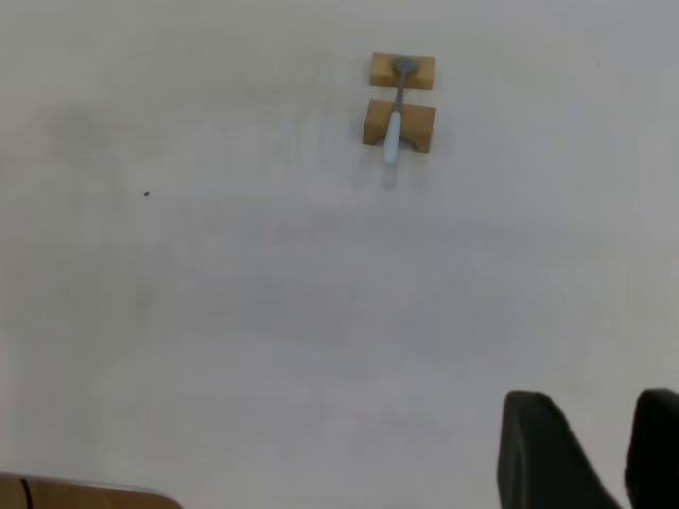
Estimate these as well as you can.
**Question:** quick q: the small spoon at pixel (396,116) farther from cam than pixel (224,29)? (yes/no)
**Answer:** No

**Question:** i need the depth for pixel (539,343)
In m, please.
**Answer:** I'd estimate 0.493 metres.

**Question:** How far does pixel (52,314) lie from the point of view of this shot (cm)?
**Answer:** That's 50.4 centimetres.

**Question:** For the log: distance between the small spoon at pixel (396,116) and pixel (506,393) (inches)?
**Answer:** It's about 9.8 inches.

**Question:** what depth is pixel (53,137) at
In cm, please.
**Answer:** That's 58.9 centimetres.

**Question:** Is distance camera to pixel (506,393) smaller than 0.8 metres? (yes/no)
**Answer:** Yes

